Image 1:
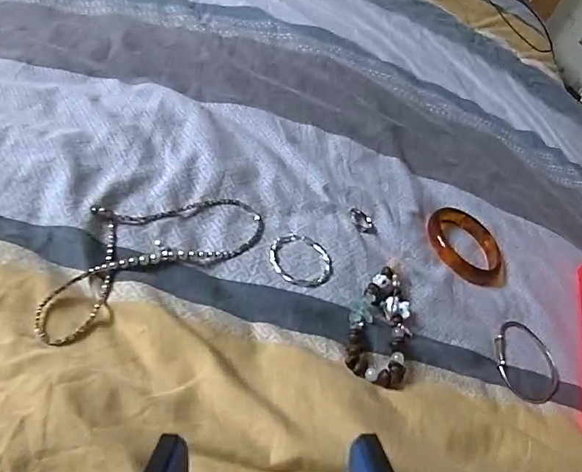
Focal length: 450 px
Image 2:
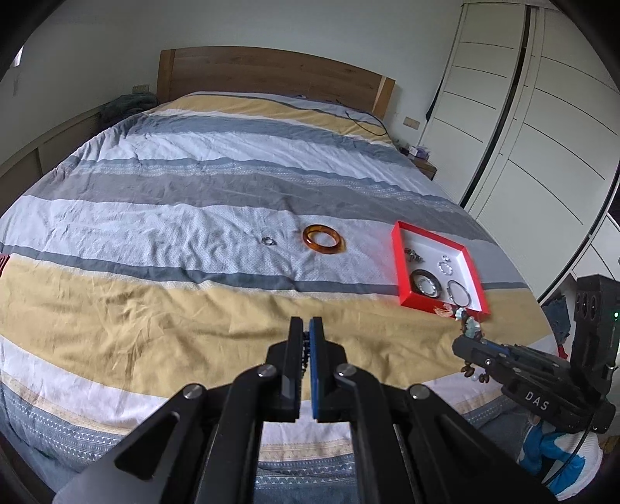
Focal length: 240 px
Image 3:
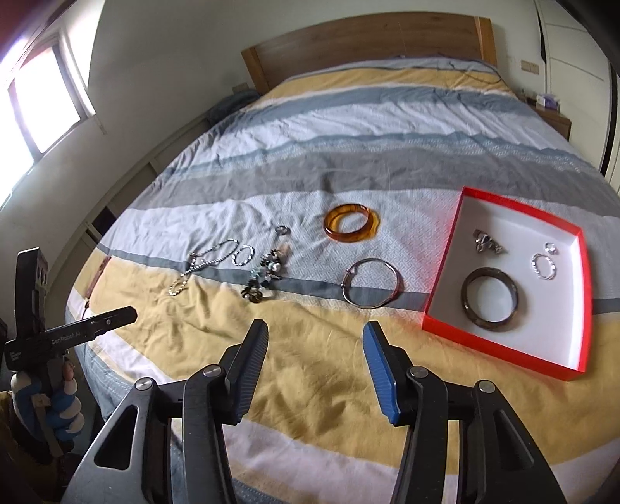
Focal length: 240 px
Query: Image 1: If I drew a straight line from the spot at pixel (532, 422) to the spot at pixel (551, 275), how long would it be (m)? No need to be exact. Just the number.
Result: 0.18
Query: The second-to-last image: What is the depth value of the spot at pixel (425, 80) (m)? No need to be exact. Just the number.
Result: 1.46
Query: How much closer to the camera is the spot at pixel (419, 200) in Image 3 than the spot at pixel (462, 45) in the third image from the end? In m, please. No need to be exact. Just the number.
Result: 0.56
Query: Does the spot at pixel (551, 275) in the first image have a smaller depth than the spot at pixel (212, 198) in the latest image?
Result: yep
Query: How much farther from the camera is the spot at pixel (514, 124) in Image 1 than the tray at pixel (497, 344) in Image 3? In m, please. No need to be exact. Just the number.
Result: 0.48
